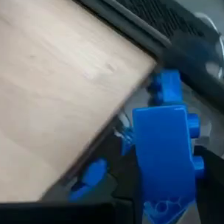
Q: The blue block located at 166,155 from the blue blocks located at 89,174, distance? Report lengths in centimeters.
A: It comes to 14.5 cm.
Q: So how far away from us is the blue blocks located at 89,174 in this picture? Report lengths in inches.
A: 8.5 in from the camera.
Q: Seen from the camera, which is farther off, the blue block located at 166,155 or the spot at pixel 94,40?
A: The spot at pixel 94,40, by depth.
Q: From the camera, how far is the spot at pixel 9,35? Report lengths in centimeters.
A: Depth: 27.0 cm.
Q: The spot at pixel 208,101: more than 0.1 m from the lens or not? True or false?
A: True
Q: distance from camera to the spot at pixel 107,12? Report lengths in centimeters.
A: Roughly 26.3 cm.
